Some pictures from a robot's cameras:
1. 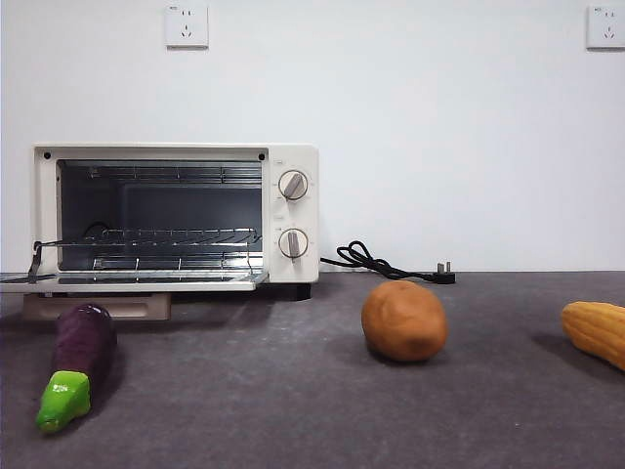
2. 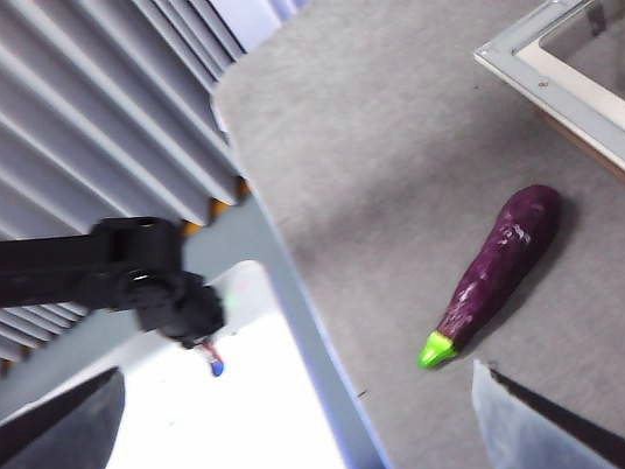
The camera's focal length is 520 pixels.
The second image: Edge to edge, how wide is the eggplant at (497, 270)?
~3.7 centimeters
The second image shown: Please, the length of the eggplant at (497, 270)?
~15.3 centimeters
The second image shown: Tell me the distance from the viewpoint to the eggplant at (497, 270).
~39.6 centimeters
